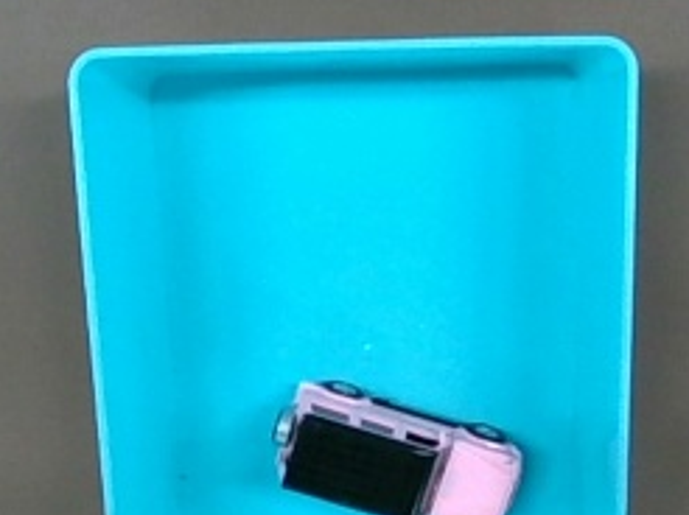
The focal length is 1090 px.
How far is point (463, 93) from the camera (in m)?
0.533
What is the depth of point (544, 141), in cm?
53.3
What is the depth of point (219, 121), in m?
0.540
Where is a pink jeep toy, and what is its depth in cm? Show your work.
Pixel: (362, 452)
Edge pixels: (279, 424), (512, 494)
Apparent size = sqrt((512 - 279)^2 + (494 - 424)^2) = 243 px
True size: about 12.4 cm
Distance = focal length * true size / apparent size = 1090 * 12.4 / 243 = 55.6 cm
